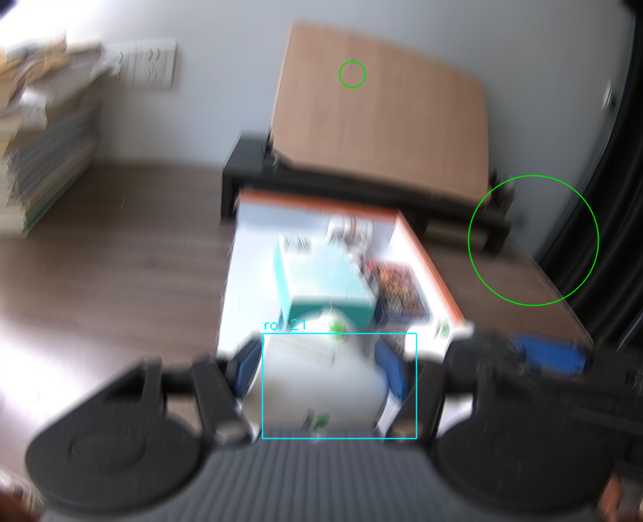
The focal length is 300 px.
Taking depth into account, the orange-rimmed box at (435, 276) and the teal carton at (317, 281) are 151 millimetres apart.
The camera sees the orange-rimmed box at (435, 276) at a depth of 313 millimetres.
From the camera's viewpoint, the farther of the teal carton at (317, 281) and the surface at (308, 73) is the surface at (308, 73).
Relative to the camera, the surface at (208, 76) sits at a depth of 430 millimetres.
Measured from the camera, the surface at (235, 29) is 379 millimetres away.
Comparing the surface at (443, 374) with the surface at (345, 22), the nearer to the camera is the surface at (443, 374).
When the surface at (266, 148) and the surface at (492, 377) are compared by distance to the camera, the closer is the surface at (492, 377).
